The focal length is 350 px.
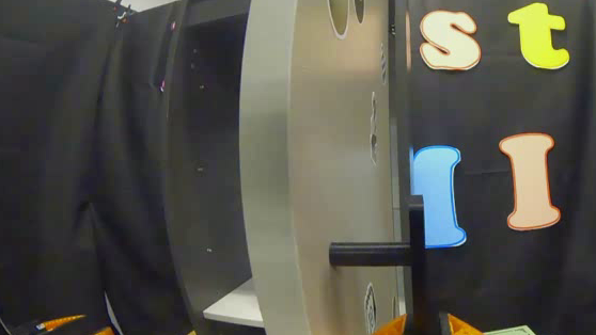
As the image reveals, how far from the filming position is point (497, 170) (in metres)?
0.783

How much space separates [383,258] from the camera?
115 mm

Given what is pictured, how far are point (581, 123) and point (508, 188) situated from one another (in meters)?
0.329

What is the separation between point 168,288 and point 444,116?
880 mm

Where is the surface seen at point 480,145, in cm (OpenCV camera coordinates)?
(47.2, -6.9, 80.1)

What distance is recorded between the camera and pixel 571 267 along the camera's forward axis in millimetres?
684

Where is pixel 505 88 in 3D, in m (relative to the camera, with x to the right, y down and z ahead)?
(0.556, -0.262, 0.794)

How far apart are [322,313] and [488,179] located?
83.4 centimetres

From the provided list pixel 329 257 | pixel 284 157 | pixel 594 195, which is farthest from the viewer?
pixel 594 195

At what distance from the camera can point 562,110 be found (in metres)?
0.739

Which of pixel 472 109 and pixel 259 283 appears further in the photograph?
pixel 472 109

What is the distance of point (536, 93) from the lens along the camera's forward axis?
0.767 meters

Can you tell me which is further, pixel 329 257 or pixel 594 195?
pixel 594 195

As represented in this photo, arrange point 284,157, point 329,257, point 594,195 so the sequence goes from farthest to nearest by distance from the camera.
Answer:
point 594,195
point 329,257
point 284,157

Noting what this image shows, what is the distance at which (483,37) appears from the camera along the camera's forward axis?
2.691ft

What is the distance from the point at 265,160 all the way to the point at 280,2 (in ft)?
0.191

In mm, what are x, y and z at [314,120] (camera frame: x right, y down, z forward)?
(5, -19, 122)

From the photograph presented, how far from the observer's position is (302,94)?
11.1cm

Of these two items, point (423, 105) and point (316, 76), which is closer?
point (316, 76)

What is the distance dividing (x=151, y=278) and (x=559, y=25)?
145.1 cm

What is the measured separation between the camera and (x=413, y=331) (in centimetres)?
11.3

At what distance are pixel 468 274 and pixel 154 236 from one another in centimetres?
83.1

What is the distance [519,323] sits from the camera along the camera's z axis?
0.728 metres
